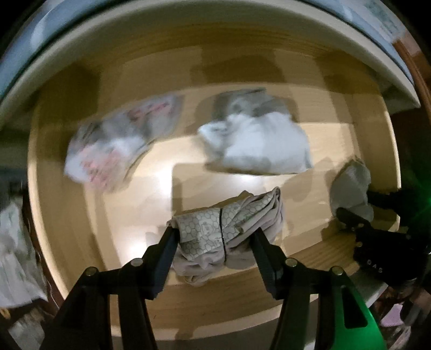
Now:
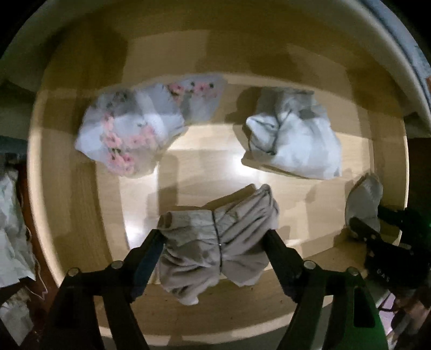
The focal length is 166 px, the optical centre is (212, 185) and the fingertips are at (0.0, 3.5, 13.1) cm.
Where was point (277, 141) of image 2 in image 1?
[226, 143]
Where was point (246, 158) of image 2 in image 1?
[208, 164]
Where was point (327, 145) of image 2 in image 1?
[284, 138]
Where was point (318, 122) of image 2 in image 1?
[272, 117]
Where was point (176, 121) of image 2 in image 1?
[137, 142]
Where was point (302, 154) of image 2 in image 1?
[253, 151]
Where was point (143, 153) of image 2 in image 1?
[114, 172]
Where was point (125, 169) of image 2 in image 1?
[104, 186]
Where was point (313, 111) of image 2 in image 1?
[267, 106]
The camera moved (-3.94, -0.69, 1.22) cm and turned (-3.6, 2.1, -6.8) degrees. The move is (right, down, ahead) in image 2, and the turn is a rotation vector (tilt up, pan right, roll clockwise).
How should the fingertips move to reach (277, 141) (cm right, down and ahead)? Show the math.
In image 1: (226, 143)
Lens distortion: too large to triangulate
Depth ≈ 11.9 cm
Right of the camera ≈ 5.1 cm
Down from the camera ≈ -3.4 cm
From the fingertips = (right, down, depth) − fingertips = (5.1, -3.4, 11.9) − (0.0, 3.5, 13.1) = (5.1, -6.9, -1.2) cm
Would the fingertips close on that exact spot? no
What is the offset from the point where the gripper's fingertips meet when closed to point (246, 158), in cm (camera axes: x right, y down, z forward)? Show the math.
In image 1: (208, 164)
Lens distortion: small
With the camera's turn undone = (208, 164) rotated by (3.6, -2.1, 6.8) degrees = (205, 153)
Parallax in x = 205 − 246 = -41 px
Pixels from centre = 205 − 212 = -7 px
Depth = (focal length × move right − pixels from centre × move ahead) / parallax = (166 × (-3.94) − (-7) × 1.22) / (-41) = (-654.04 − (-8.54)) / (-41) = -645.5 / (-41) = 15.7 cm
Right of the camera = (x − centre x) × depth / focal length = (246 − 212) × 15.7 / 166 = 3.2 cm
Down from the camera = (y − centre y) × depth / focal length = (158 − 185) × 15.7 / 166 = -2.6 cm
From the fingertips = (right, down, depth) − fingertips = (3.2, -2.6, 15.7) − (0.0, 3.5, 13.1) = (3.2, -6.1, 2.6) cm
Would the fingertips close on that exact spot? no
